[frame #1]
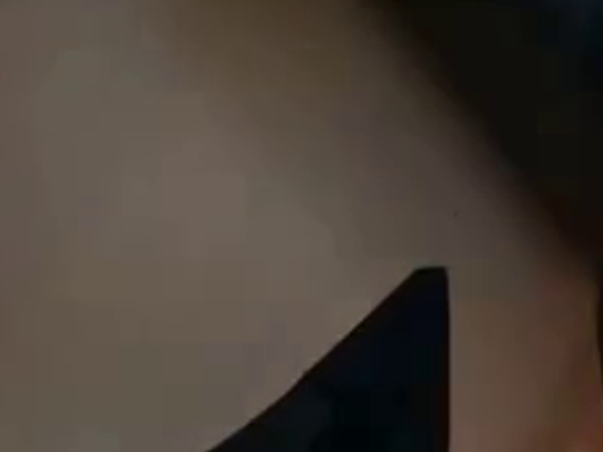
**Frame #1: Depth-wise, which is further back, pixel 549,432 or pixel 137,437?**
pixel 549,432

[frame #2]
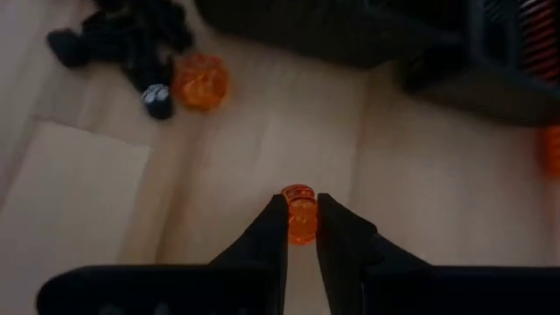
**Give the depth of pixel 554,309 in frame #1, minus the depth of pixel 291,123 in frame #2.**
3.9 cm

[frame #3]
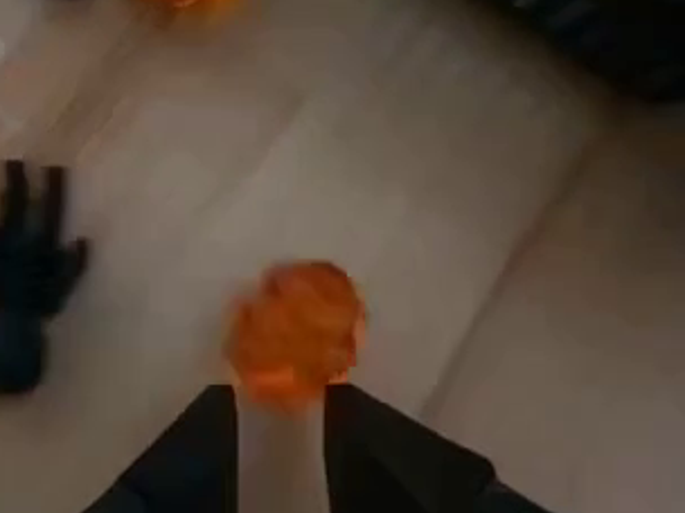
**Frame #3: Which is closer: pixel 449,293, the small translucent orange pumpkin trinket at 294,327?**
the small translucent orange pumpkin trinket at 294,327

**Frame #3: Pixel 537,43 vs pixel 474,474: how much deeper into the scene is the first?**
approx. 7.7 cm

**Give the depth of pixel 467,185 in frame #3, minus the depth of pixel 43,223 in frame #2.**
3.8 cm

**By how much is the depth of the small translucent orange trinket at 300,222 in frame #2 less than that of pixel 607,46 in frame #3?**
3.5 cm

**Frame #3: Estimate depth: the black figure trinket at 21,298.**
approx. 10.4 cm

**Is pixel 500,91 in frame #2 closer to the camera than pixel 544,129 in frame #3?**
yes

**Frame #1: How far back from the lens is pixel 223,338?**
approx. 14.3 cm

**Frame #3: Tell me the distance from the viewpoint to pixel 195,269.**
approx. 12.2 cm

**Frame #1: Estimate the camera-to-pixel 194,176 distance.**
approx. 13.9 cm

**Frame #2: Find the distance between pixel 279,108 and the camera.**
approx. 13.8 cm

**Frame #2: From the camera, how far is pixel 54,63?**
approx. 11.5 cm

